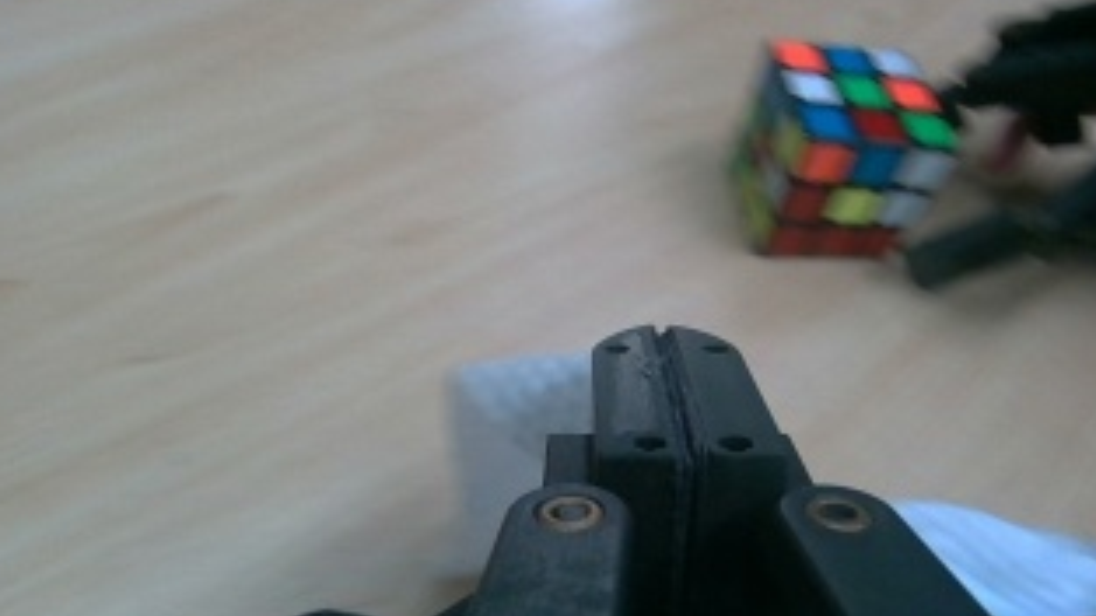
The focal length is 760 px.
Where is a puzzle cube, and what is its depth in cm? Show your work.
Location: (842, 162)
Opposite edges: (737, 147), (954, 147)
Span in the image = 954 − 737 = 217 px
Physical span ≈ 7.9 cm
Distance = focal length × physical span ÷ span in the image = 760 × 7.9 ÷ 217 = 27.7 cm
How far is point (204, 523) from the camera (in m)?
0.206
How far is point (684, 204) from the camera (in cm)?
30.2
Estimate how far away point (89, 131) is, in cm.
28.3
